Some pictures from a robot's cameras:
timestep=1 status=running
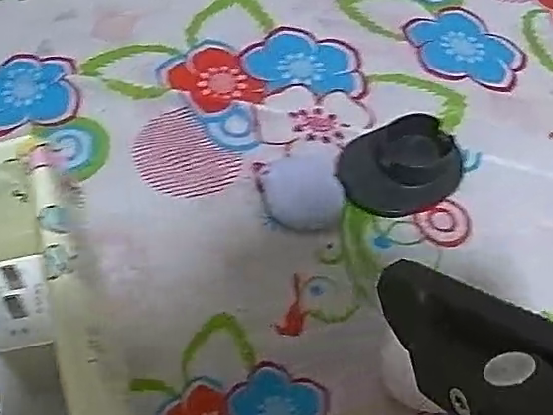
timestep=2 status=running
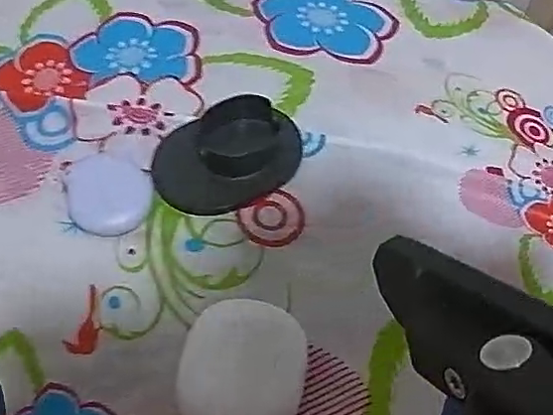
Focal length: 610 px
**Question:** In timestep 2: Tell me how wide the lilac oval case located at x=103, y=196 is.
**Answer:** approximately 39 millimetres

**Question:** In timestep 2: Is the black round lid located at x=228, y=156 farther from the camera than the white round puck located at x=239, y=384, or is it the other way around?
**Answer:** the black round lid

